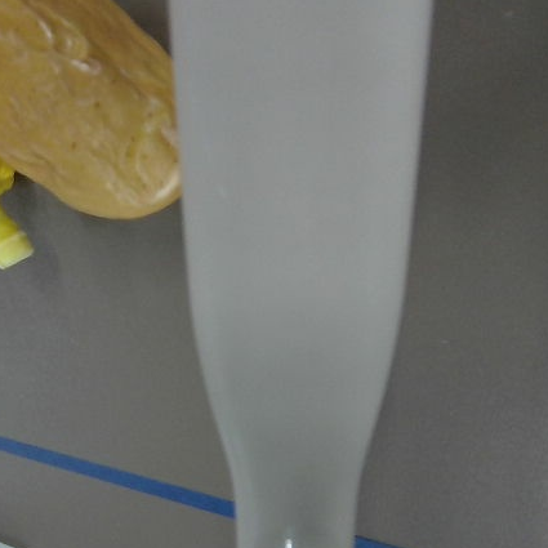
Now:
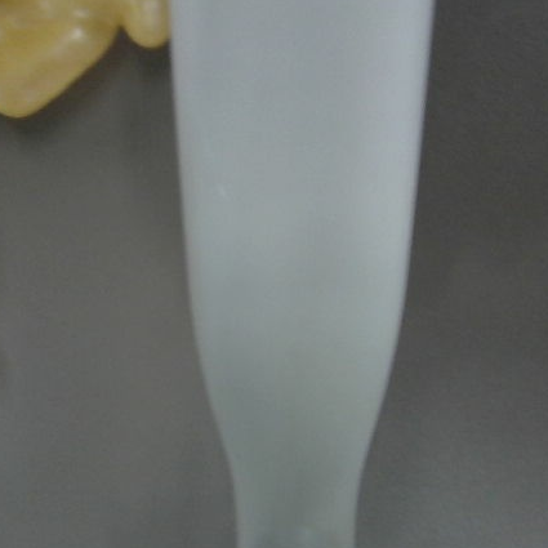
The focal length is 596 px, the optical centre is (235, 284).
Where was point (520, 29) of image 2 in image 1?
out of view
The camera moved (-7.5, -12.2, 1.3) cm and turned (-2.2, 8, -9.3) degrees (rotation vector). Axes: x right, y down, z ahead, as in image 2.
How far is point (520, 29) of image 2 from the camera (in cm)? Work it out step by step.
In image 1: out of view, so can't triangulate
Depth ≈ 13.8 cm
